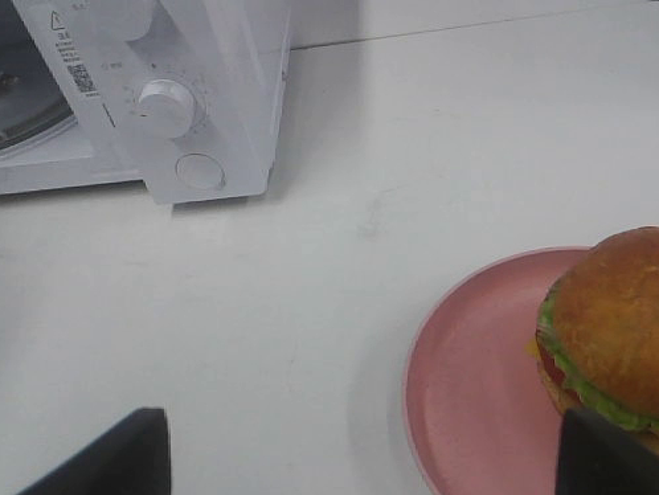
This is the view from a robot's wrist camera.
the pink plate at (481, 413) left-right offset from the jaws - right by 7 centimeters
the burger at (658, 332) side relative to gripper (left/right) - right
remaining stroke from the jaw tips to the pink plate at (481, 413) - 23 centimeters
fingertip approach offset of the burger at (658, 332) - 17 centimeters
